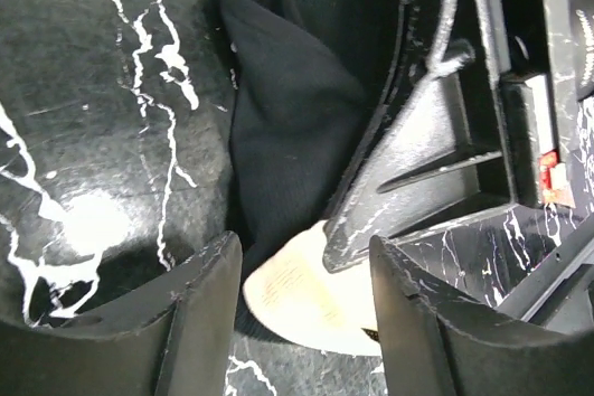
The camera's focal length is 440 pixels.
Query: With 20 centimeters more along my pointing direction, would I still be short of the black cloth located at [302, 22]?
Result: No
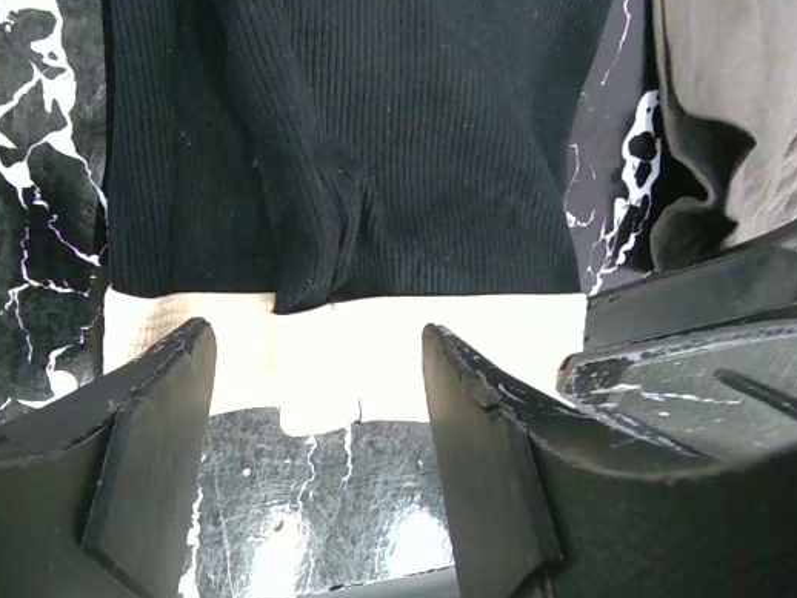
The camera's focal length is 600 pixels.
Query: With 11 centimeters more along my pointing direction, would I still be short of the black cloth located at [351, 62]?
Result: No
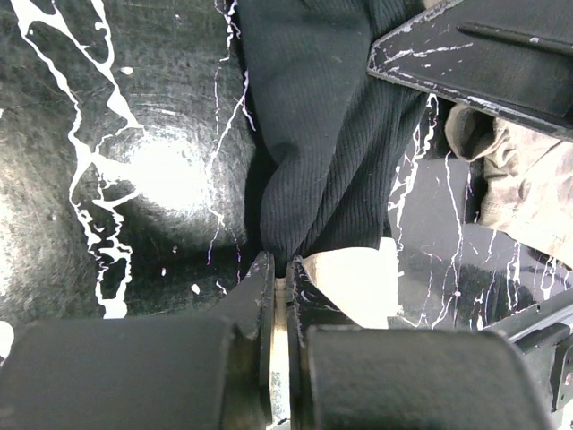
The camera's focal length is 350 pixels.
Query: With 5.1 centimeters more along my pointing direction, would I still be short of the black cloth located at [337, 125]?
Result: No
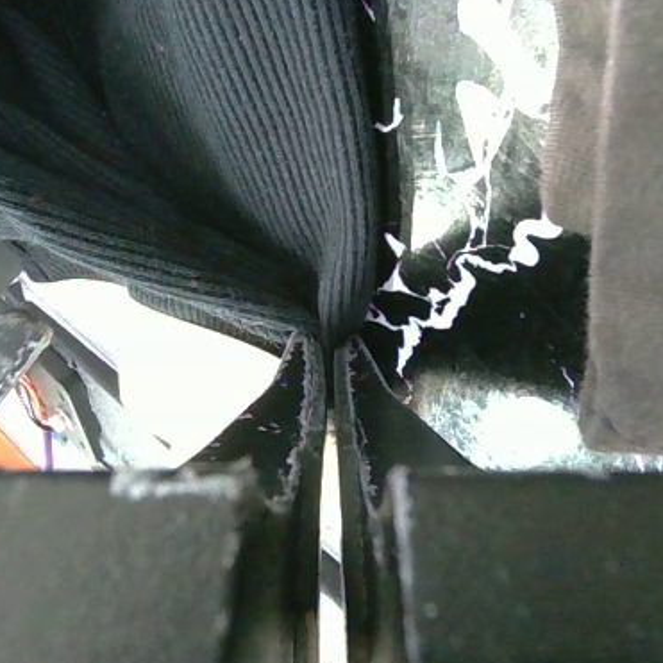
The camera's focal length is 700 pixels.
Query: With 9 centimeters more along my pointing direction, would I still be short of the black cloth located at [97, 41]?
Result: No
